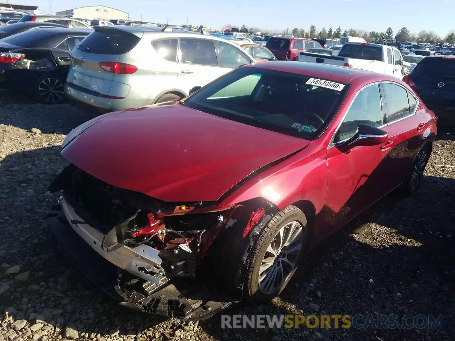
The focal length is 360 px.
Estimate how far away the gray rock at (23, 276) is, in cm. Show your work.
Endpoints: (14, 278), (30, 273)
True span ~ 12.3 cm
Span in the image = sqrt((30 - 14)**2 + (278 - 273)**2) = 17 px
Distance from the camera = focal length * true span / span in the image = 360 * 12.3 / 17 = 260.5 cm
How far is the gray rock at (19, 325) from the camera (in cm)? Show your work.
Endpoints: (12, 329), (25, 320)
True span ~ 10.3 cm
Span in the image = sqrt((25 - 12)**2 + (329 - 320)**2) = 16 px
Distance from the camera = focal length * true span / span in the image = 360 * 10.3 / 16 = 231.8 cm
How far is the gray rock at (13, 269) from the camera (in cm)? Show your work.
Endpoints: (5, 272), (20, 269)
True span ~ 12.1 cm
Span in the image = sqrt((20 - 5)**2 + (272 - 269)**2) = 15 px
Distance from the camera = focal length * true span / span in the image = 360 * 12.1 / 15 = 290.4 cm
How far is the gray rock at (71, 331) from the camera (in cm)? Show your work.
Endpoints: (71, 322), (71, 339)
True span ~ 11.0 cm
Span in the image = 339 - 322 = 17 px
Distance from the camera = focal length * true span / span in the image = 360 * 11.0 / 17 = 232.9 cm
